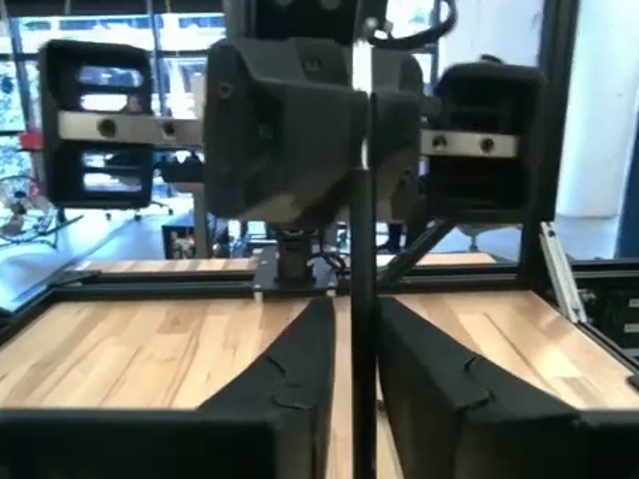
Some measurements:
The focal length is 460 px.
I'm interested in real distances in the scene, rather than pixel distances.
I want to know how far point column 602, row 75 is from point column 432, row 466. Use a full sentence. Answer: The direct distance between point column 602, row 75 and point column 432, row 466 works out to 419.3 centimetres.
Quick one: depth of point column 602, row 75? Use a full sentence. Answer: Relative to the camera, point column 602, row 75 sits at a depth of 345.7 centimetres.
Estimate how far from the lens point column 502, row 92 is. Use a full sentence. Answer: The z-distance from the camera to point column 502, row 92 is 18.4 centimetres.
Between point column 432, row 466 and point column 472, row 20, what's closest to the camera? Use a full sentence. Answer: For point column 432, row 466 versus point column 472, row 20, closer to the camera is point column 432, row 466.
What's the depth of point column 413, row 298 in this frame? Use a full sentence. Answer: The distance from the camera to point column 413, row 298 is 67.8 centimetres.
